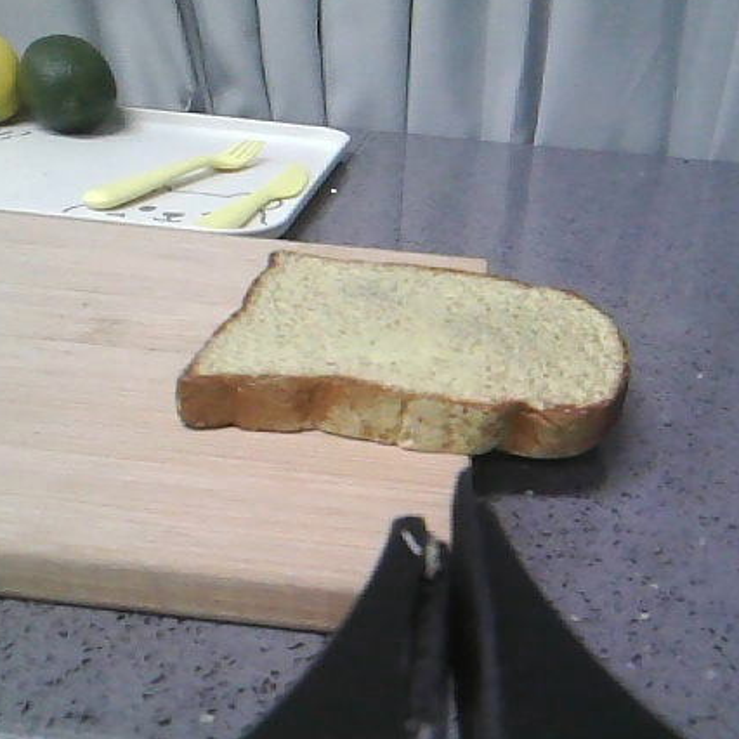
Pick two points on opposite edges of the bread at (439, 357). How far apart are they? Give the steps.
Actual size ≈ 13.9 cm
Opposite edges: (214, 334), (626, 377)
Size in pixels = √((626 - 214)² + (377 - 334)²) = 414 px
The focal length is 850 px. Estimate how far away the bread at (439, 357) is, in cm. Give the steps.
Distance from the camera = focal length · actual size / size in pixels = 850 · 13.9 / 414 = 28.5 cm
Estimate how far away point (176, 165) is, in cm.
54.1
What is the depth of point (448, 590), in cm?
9.3
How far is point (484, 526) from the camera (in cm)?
10.7
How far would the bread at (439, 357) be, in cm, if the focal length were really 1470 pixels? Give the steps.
Distance from the camera = focal length · actual size / size in pixels = 1470 · 13.9 / 414 = 49.4 cm
